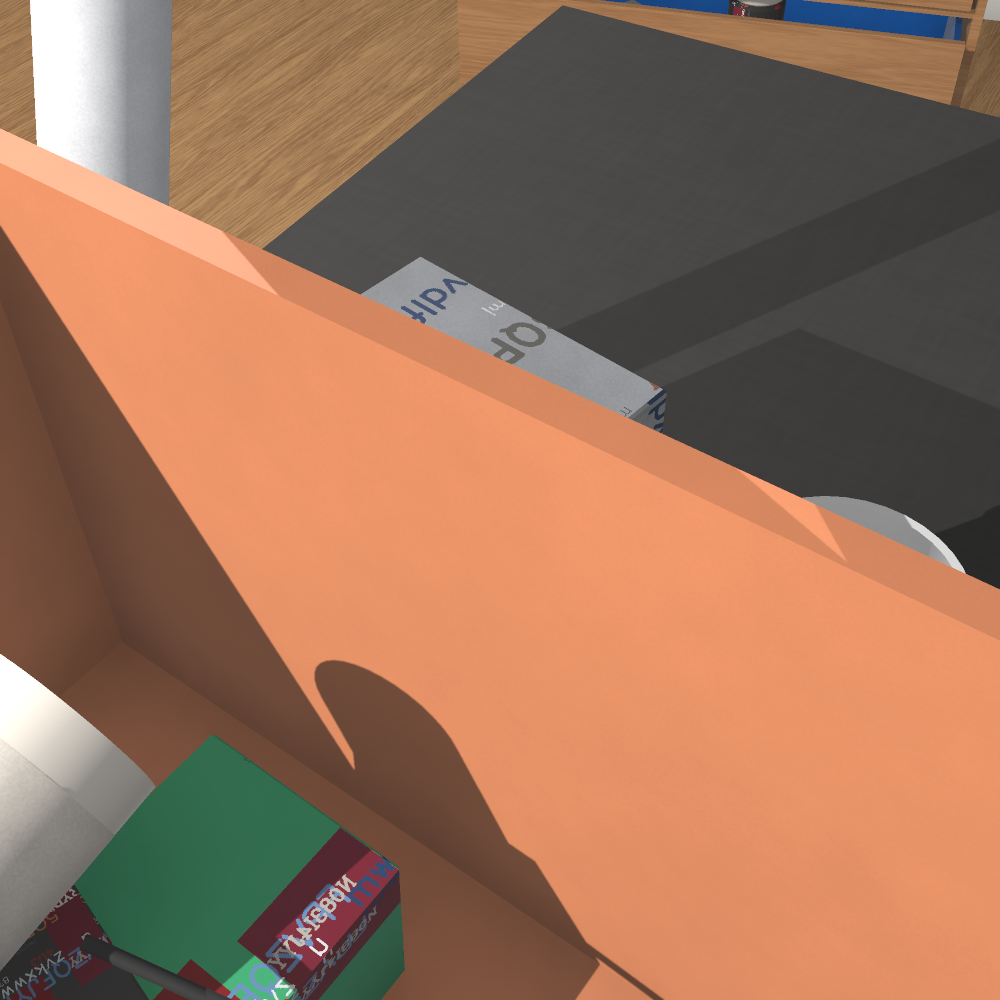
| the spot at <165, 766> observed depth | 46.2cm |
| the spot at <247, 743>–the spot at <124, 830> distance | 10.5cm |
| front-most of the spot at <706, 484>, the spot at <114, 790> | the spot at <706, 484> |
| farther one between the spot at <247, 743> and the spot at <317, 901> | the spot at <247, 743> |
| distance camera to the spot at <626, 909> | 37.5cm |
